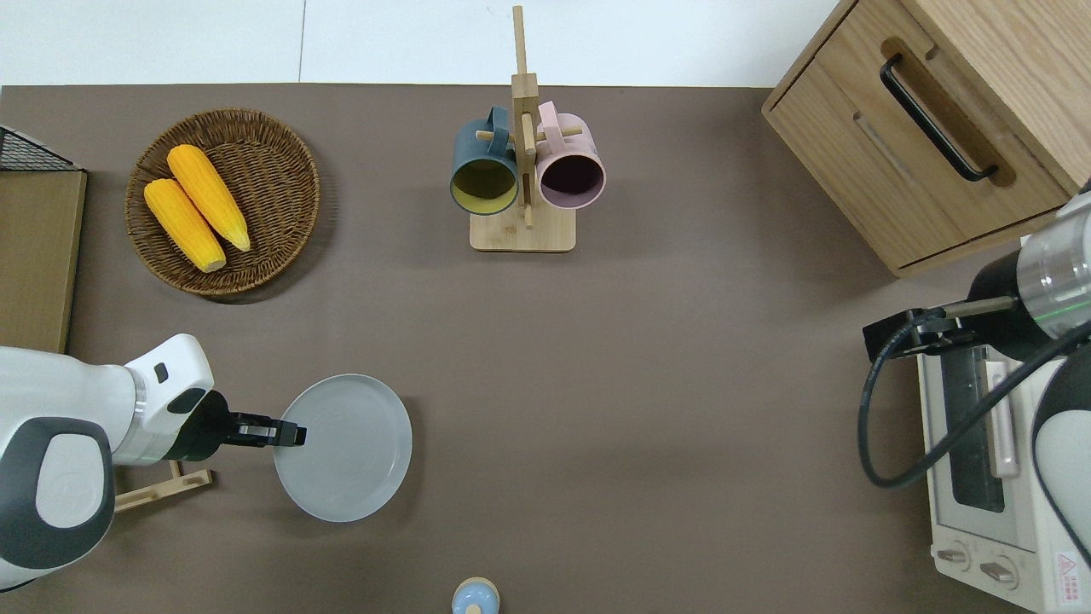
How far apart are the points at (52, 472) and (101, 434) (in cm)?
5.0
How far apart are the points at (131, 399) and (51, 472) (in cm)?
9.5
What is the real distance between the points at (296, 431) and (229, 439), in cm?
8.5
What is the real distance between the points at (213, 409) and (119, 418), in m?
0.093
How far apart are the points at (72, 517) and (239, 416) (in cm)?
20.7
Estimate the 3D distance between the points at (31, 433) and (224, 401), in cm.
18.5
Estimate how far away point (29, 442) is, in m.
0.426
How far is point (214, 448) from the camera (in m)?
0.596
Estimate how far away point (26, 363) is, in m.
0.454
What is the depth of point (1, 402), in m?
0.430
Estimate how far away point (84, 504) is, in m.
0.442
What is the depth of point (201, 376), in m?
0.533
